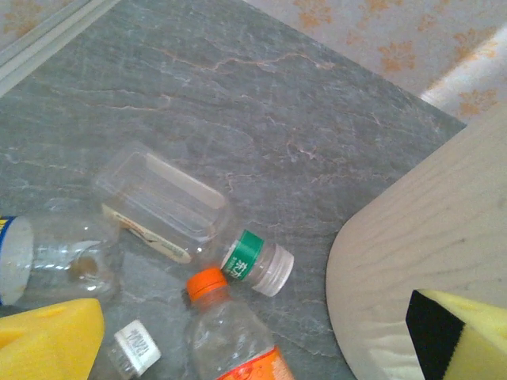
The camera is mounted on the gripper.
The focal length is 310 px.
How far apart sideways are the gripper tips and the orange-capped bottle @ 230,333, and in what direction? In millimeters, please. 15 millimeters to the left
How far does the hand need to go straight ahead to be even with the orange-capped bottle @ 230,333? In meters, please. 0.078 meters
